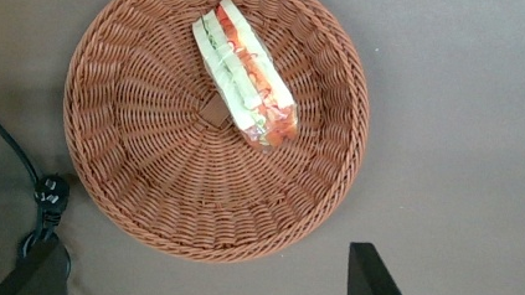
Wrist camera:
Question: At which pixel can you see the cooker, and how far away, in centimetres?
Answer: I don't see a cooker.

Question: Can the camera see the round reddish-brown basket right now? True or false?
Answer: true

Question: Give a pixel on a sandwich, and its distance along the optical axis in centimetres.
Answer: (x=246, y=76), 40.0 centimeters

